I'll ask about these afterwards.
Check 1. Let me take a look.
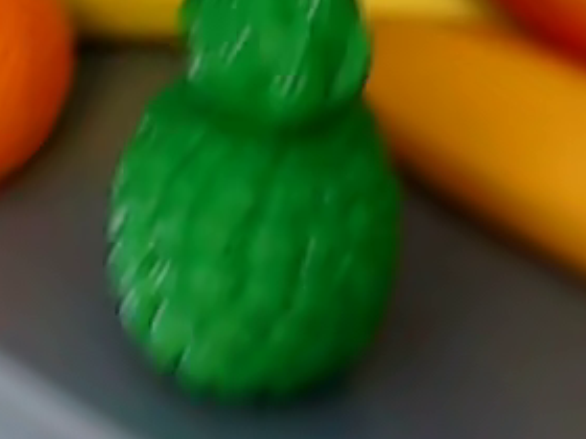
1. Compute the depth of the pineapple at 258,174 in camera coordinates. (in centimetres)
18.5
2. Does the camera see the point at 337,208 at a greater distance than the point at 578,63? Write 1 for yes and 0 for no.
0
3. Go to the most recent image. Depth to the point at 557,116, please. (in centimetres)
23.7
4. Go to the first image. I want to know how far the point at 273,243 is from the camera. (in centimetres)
18.6
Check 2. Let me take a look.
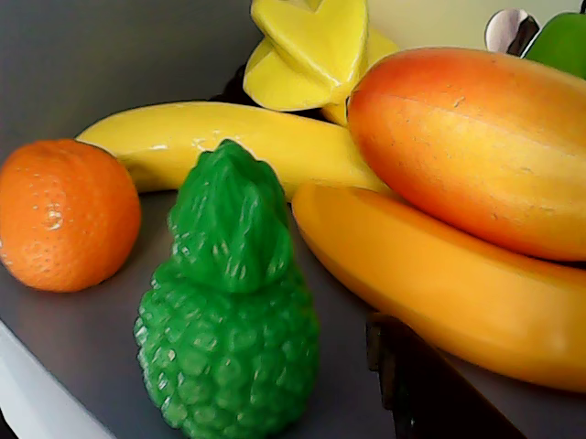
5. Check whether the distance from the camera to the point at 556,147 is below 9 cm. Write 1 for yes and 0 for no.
0
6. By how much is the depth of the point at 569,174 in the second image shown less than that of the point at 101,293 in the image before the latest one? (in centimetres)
8.8
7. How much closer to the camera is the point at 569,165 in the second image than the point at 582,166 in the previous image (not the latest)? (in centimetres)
8.4
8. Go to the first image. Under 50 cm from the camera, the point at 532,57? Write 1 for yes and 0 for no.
1
